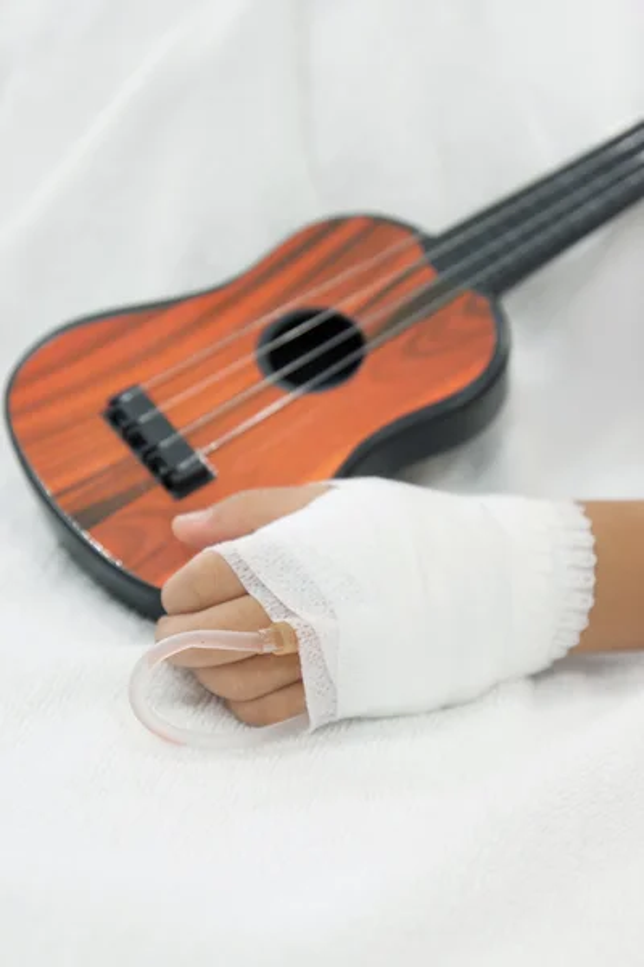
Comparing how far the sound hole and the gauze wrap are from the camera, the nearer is the gauze wrap.
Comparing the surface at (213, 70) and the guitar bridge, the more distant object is the surface at (213, 70).
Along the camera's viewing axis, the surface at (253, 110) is 0.617 m out.
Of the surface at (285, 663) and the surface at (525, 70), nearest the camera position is the surface at (285, 663).
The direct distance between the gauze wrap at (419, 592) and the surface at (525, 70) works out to 0.295 m.
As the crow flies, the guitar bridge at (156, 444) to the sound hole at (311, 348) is 0.085 m.
